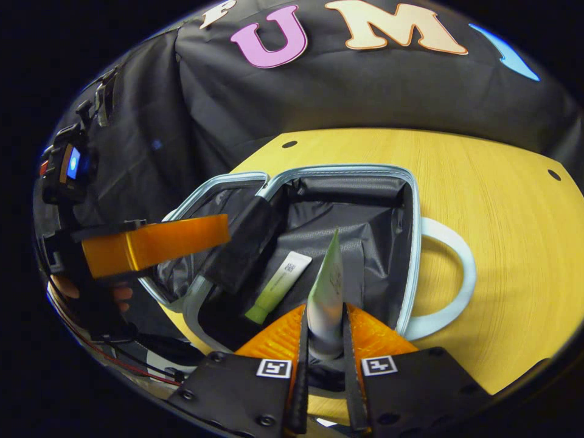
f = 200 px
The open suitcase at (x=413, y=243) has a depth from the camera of 167 millimeters.
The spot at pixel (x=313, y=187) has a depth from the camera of 325 millimeters.
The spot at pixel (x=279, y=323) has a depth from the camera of 104 millimeters.
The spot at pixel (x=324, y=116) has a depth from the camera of 565 millimeters.
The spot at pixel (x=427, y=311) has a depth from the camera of 168 millimeters.
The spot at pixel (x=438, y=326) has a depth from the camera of 140 millimeters.
